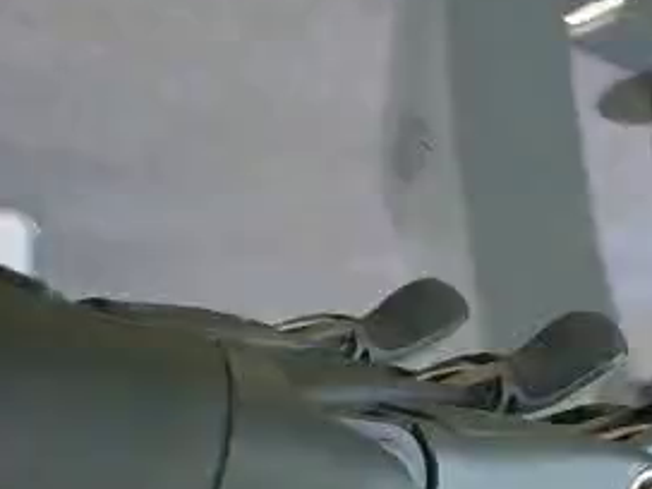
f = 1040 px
(1) Guess how far the point at x=473, y=135 is from the lens.
[A] 0.3 m [B] 1.3 m [C] 0.5 m [D] 0.8 m
Solution: B
(2) Guess how far the point at x=459, y=149 is from the lens.
[A] 0.6 m [B] 1.2 m
Solution: B
(3) Guess how far the point at x=459, y=73 is from the lens.
[A] 1.3 m [B] 0.6 m
Solution: A
(4) Guess how far the point at x=15, y=113 is from the lens.
[A] 4.6 m [B] 2.4 m [C] 0.6 m [D] 1.2 m
Solution: B
(5) Guess how far the point at x=415, y=92 is from the lens.
[A] 2.1 m [B] 1.4 m
Solution: B
(6) Guess how far the point at x=449, y=255 is from the lens.
[A] 1.3 m [B] 0.8 m
Solution: A
